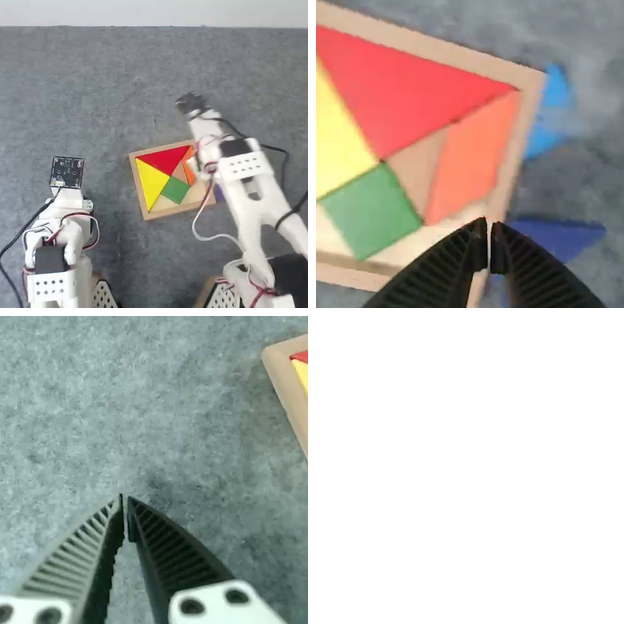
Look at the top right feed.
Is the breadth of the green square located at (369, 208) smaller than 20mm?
no
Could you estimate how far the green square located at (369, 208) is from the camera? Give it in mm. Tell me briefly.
154mm from the camera.
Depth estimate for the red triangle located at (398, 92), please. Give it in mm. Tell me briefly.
Roughly 150mm from the viewpoint.
